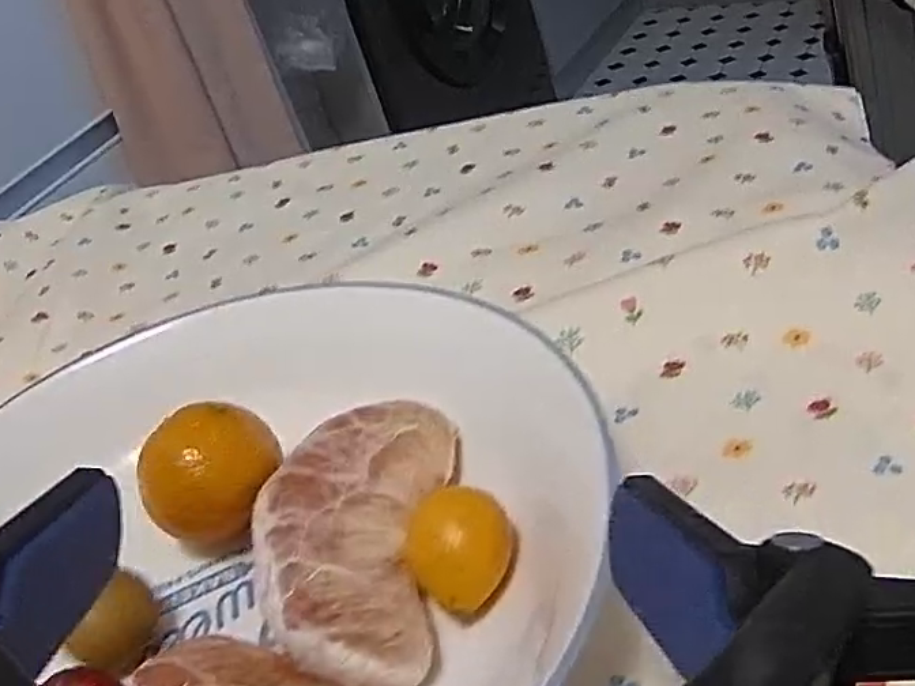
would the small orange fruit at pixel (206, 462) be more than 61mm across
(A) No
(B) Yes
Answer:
(A)
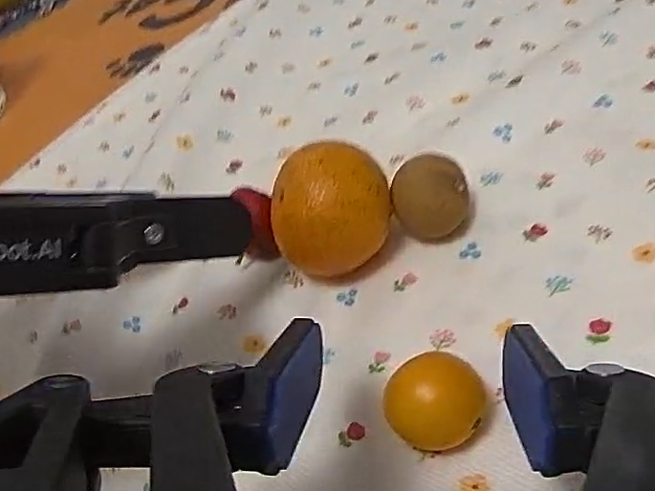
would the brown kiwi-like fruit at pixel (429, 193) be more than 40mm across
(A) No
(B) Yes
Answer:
(A)
